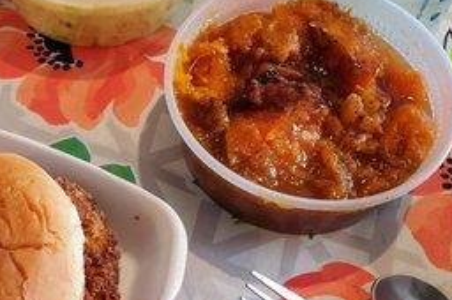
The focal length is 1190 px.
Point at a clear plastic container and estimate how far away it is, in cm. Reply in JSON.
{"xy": [299, 205], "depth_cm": 47.4}
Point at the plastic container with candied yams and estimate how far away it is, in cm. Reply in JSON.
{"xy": [309, 101], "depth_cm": 49.7}
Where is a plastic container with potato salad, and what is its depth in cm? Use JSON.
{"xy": [96, 7], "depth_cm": 54.1}
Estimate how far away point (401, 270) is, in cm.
49.8
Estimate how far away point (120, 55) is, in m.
0.572
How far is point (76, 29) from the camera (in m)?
0.561
